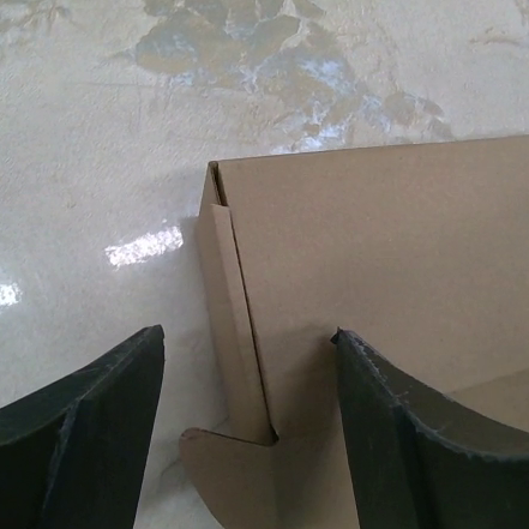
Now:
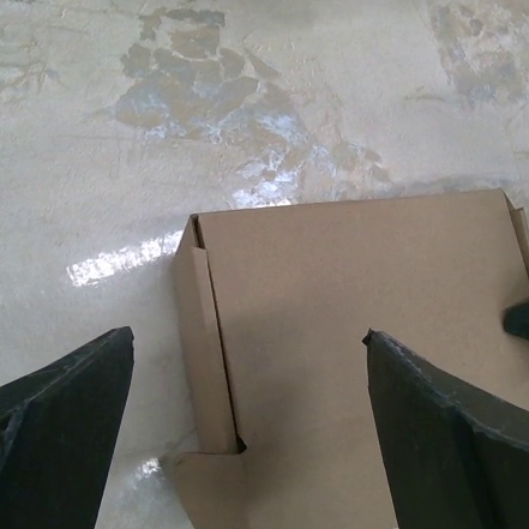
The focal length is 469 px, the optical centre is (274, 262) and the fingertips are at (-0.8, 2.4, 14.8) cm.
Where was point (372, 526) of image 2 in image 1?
out of view
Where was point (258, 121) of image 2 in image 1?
[300, 67]
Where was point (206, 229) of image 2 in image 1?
[229, 180]
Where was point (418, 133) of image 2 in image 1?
[486, 82]
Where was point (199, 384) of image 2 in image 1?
[229, 366]
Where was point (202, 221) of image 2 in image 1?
[223, 170]
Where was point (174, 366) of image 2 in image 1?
[203, 346]
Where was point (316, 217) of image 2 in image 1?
[360, 164]
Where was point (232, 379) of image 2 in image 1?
[261, 358]
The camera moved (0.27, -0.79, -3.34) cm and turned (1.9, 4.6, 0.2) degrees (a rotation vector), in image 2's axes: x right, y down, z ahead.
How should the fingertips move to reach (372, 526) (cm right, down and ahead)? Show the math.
Same point in image 1: out of view, so can't triangulate
Depth: about 18.4 cm
Right of the camera = (x - centre x) * depth / focal length = (372 - 274) * 18.4 / 469 = 3.8 cm
Down from the camera = (y - centre y) * depth / focal length = (526 - 262) * 18.4 / 469 = 10.4 cm
Offset = (right, down, depth) - fingertips = (3.8, 10.4, 18.4) - (-0.8, 2.4, 14.8) = (4.6, 8.0, 3.6) cm
Is that point where the fingertips would close? no
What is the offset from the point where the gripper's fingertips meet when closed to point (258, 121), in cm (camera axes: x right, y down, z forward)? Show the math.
Same point in image 1: (300, 67)
Lens distortion: small
With the camera's turn undone = (300, 67) rotated by (-1.9, -4.6, -0.2) degrees = (262, 85)
Disparity in y = 85 - 121 = -36 px
Pixels from centre = 85 - 262 = -177 px
Depth = (focal length * move down - pixels from centre * move ahead) / disparity = (469 * (-0.79) - (-177) * (-3.34)) / (-36) = (-370.51 - 591.18) / (-36) = -961.69 / (-36) = 26.7 cm
Right of the camera = (x - centre x) * depth / focal length = (258 - 274) * 26.7 / 469 = -0.9 cm
Down from the camera = (y - centre y) * depth / focal length = (121 - 262) * 26.7 / 469 = -8.0 cm
Offset = (right, down, depth) - fingertips = (-0.9, -8.0, 26.7) - (-0.8, 2.4, 14.8) = (-0.1, -10.4, 11.9) cm
Is that point where the fingertips would close? no
